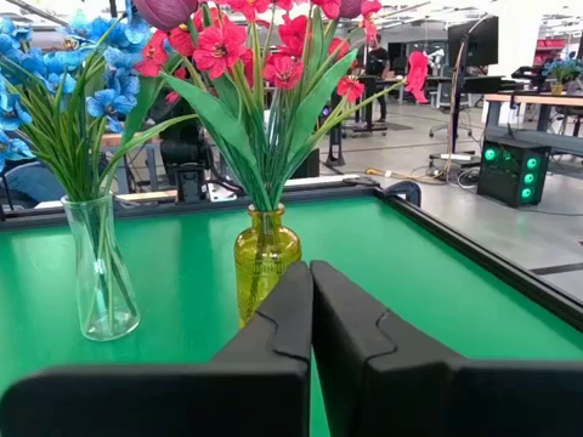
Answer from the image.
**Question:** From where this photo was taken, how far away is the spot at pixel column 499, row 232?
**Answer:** About 269.3 centimetres

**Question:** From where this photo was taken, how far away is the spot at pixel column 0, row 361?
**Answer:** About 34.7 centimetres

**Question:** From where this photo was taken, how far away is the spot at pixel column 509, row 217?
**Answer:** About 294.3 centimetres

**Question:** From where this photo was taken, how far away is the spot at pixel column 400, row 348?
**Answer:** About 6.2 centimetres

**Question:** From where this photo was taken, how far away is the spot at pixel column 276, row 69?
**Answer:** About 27.7 centimetres

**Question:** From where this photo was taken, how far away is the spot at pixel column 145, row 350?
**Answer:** About 36.1 centimetres

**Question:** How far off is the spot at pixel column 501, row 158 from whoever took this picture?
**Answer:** About 320.8 centimetres

